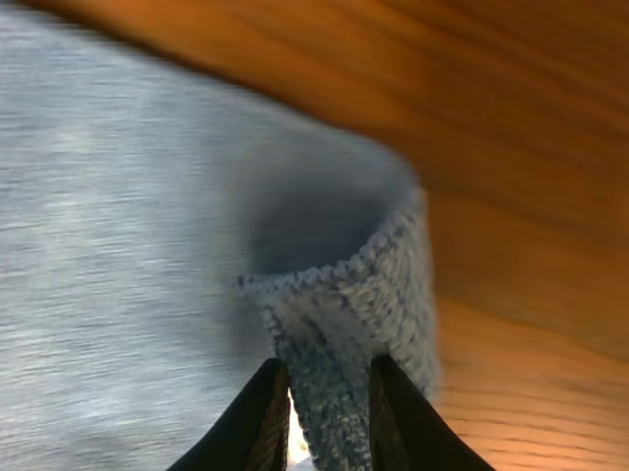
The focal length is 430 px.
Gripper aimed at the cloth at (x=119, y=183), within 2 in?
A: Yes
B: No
B: No
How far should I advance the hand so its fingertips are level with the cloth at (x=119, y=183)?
0.7 in.
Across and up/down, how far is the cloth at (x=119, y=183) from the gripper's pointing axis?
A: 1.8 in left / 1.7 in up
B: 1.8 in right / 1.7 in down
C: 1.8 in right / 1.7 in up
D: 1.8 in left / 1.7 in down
A: 1.8 in left / 1.7 in up
